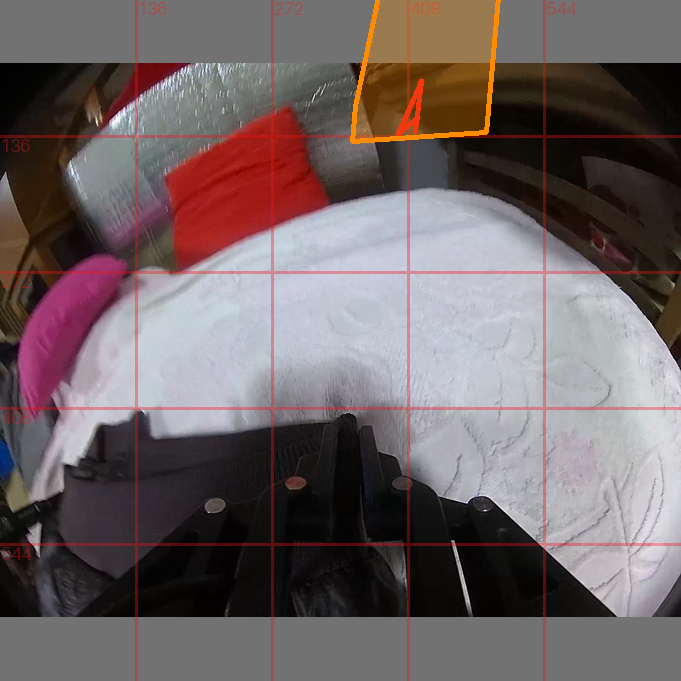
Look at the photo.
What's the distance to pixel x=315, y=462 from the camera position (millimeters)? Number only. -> 90
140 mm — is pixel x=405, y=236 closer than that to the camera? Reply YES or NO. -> NO.
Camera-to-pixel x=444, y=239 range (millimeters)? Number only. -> 251
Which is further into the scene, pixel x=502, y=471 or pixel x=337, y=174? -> pixel x=337, y=174
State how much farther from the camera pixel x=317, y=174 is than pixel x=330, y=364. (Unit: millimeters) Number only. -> 432
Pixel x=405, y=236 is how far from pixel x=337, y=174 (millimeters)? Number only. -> 546
